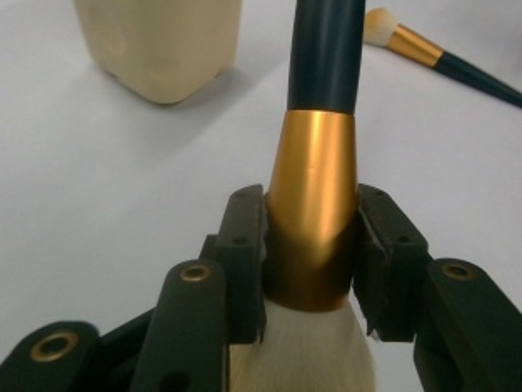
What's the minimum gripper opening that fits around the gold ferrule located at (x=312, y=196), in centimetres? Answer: Roughly 1.9 centimetres.
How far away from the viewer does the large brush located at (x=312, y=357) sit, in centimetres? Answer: Approximately 7.7 centimetres.
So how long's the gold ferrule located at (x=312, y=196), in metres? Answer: Around 0.042 metres, longest side.
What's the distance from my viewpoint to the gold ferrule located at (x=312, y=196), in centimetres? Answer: Maybe 7.5 centimetres.
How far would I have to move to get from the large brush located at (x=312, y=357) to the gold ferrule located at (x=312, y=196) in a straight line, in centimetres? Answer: Just about 3.5 centimetres.
